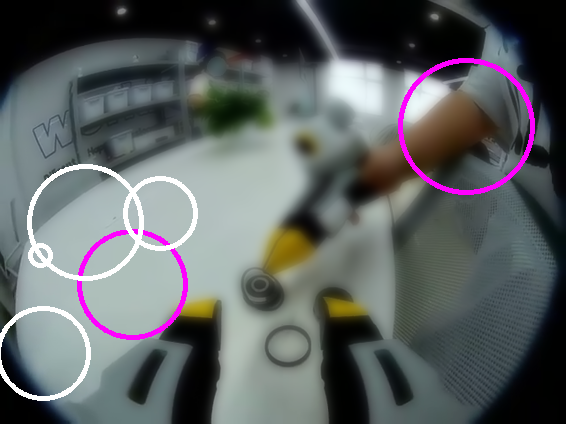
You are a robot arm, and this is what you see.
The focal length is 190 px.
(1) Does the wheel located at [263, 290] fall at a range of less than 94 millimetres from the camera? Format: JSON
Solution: {"answer": false}
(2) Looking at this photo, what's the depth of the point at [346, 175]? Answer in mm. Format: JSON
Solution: {"answer_mm": 176}
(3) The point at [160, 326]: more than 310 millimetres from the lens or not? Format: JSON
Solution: {"answer": false}
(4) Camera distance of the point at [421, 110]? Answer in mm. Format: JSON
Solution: {"answer_mm": 3319}
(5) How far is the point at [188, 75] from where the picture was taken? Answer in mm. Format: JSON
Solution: {"answer_mm": 2021}
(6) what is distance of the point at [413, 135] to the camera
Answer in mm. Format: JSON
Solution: {"answer_mm": 188}
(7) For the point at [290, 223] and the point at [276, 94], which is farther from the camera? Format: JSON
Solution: {"answer": "point at [276, 94]"}
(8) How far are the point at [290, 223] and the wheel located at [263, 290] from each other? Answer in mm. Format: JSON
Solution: {"answer_mm": 76}
